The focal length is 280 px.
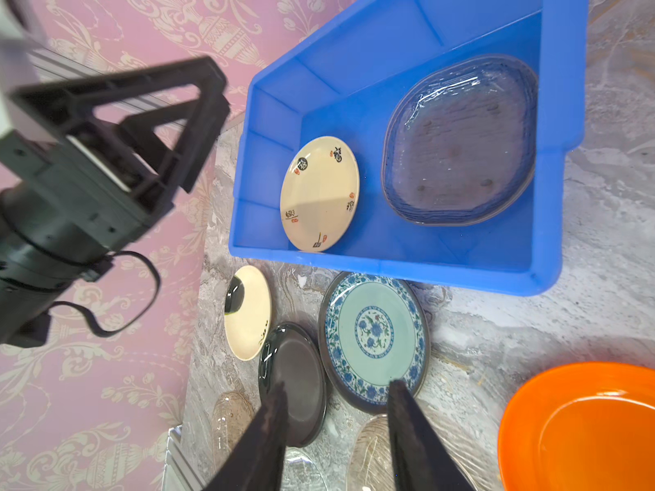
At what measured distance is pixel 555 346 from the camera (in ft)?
0.692

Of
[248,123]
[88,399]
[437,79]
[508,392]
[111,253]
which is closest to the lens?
[111,253]

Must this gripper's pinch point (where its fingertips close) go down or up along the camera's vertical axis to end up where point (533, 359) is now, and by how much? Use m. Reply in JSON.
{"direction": "down", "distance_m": 0.037}

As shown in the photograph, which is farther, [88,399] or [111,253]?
[88,399]

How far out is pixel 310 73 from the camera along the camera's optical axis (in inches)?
13.92

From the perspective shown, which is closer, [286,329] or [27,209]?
[27,209]

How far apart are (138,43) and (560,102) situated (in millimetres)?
627

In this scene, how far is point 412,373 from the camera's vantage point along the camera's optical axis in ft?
0.912

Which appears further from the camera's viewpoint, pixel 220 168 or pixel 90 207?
pixel 220 168

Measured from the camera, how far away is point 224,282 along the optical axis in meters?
0.597

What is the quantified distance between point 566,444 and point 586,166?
0.195 meters

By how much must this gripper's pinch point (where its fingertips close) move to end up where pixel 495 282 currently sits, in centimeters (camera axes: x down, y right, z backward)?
(-2.9, 9.4, -6.1)

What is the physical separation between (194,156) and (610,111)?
0.960 ft

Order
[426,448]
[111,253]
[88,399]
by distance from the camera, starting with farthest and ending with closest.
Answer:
1. [88,399]
2. [111,253]
3. [426,448]

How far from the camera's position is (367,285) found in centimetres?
33.2

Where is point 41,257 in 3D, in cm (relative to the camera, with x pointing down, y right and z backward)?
(0.6, -15.9, -15.8)

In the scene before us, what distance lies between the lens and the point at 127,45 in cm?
49.4

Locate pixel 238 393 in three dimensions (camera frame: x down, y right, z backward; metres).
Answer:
(0.239, -0.153, -0.487)

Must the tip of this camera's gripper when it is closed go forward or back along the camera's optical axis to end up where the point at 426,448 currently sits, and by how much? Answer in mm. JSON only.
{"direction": "back", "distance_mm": 29}

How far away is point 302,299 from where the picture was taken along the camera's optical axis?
41.7 centimetres

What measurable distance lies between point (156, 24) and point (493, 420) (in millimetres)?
658

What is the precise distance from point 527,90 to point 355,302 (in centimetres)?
25.4

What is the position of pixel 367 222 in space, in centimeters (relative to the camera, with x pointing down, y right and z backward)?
(-2.7, 4.9, -33.9)

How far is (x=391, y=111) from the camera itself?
1.094 feet

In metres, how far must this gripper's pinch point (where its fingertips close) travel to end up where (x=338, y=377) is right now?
0.261

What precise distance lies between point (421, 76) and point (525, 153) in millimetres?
156

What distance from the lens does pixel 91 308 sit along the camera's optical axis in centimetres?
60.2
